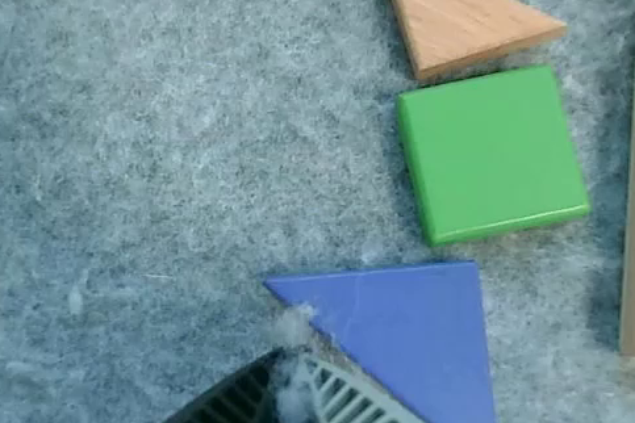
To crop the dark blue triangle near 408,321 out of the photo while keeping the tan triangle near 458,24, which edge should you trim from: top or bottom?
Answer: bottom
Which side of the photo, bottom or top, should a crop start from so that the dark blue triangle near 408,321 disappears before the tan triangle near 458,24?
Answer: bottom
